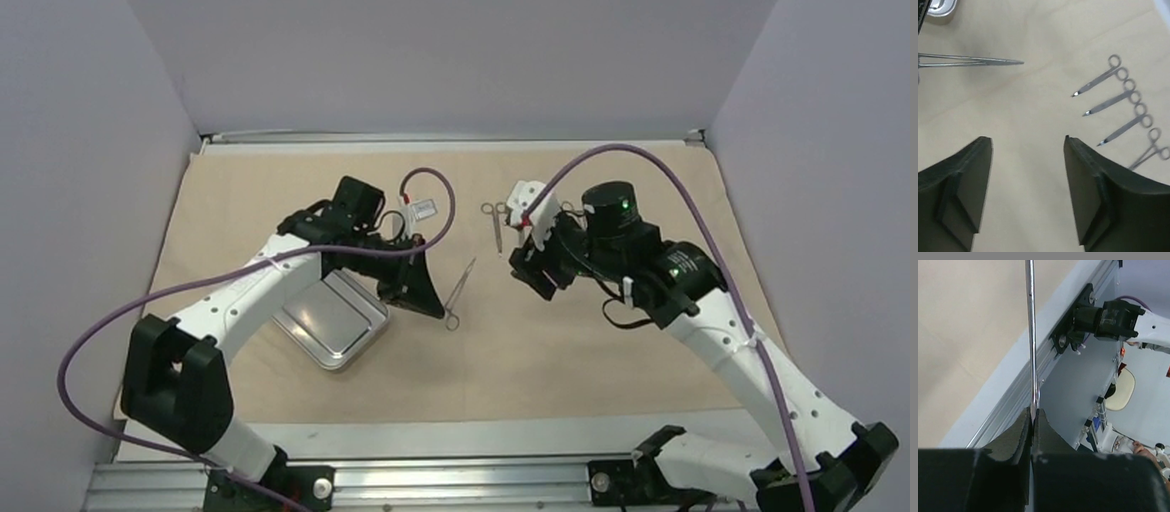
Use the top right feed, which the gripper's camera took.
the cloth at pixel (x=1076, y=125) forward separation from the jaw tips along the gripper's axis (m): 0.174
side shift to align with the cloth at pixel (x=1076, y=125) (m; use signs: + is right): +0.093
